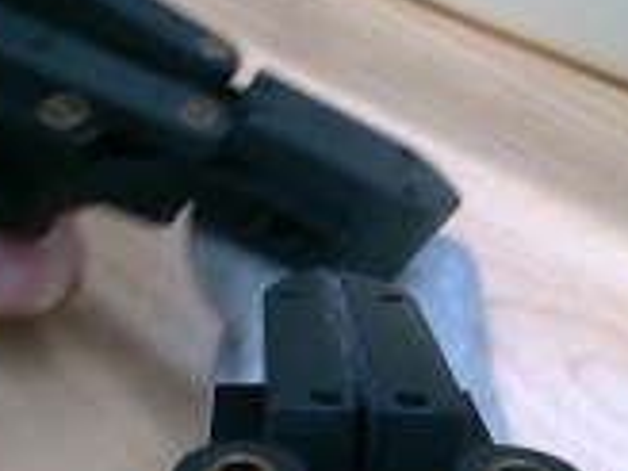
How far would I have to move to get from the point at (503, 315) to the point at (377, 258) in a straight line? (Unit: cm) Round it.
The distance is about 5 centimetres.
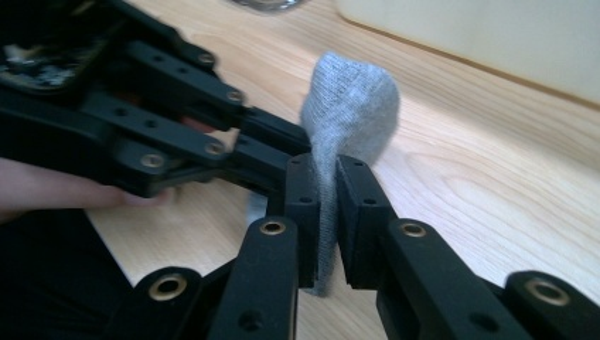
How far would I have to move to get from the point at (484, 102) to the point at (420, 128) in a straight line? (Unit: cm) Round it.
The distance is about 4 centimetres.
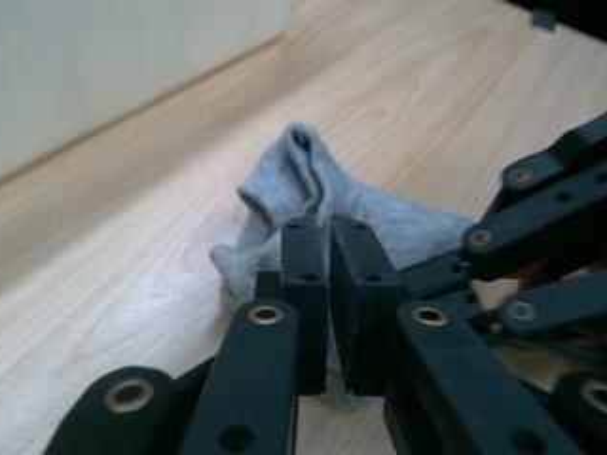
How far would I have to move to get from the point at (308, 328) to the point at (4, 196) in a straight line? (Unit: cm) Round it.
The distance is about 14 centimetres.
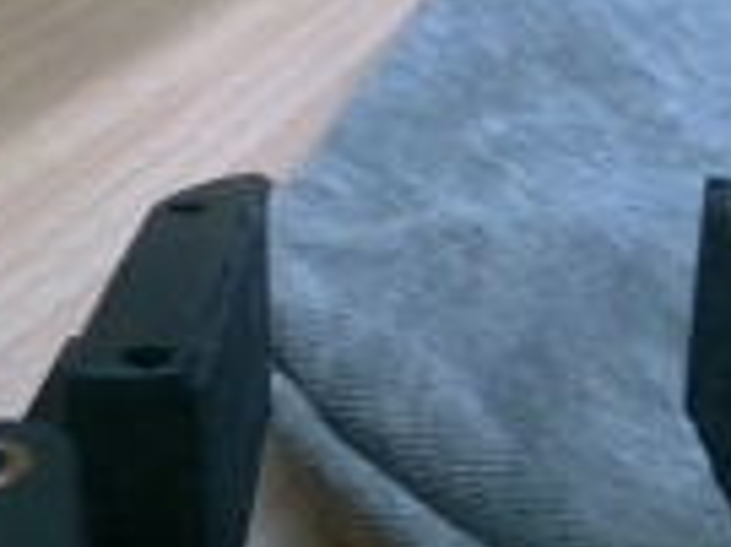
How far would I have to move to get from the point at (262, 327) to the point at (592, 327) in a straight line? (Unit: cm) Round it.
The distance is about 3 centimetres.
